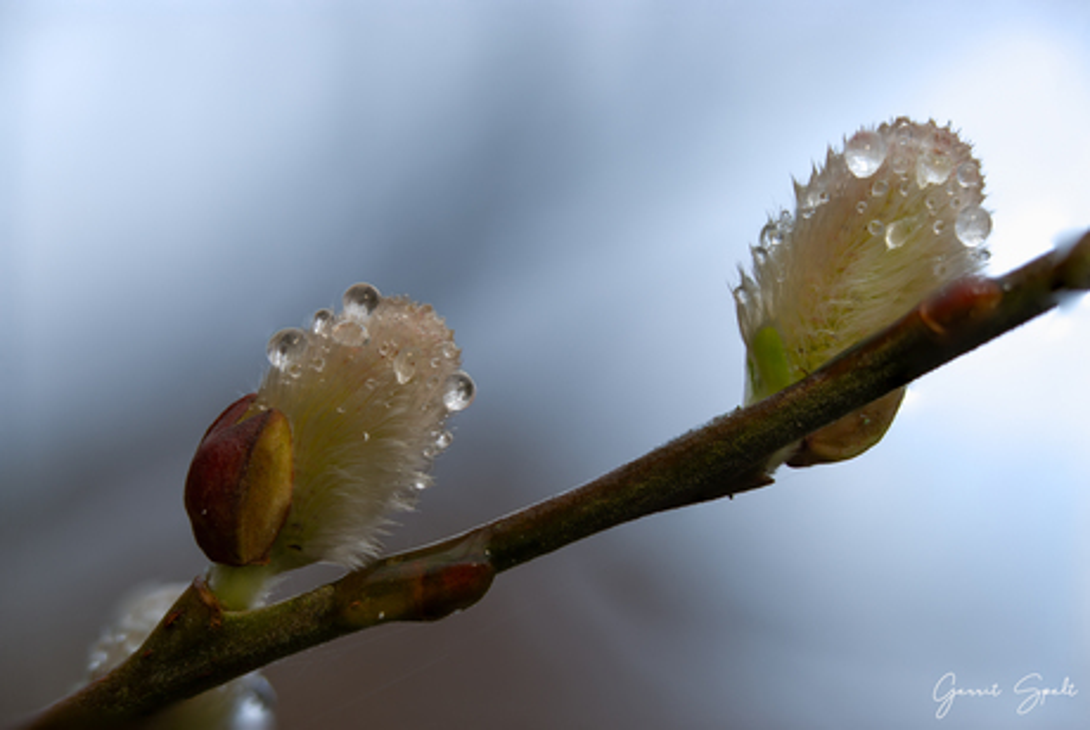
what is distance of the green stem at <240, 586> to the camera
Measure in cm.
5.5
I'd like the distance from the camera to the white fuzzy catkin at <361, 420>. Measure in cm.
5.5
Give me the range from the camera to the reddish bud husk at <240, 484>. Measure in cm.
5.2
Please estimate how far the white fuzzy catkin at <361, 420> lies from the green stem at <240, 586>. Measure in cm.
1.0
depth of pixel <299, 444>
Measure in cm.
5.5
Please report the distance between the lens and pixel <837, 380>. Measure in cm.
4.8
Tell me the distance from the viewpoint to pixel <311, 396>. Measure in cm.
5.5
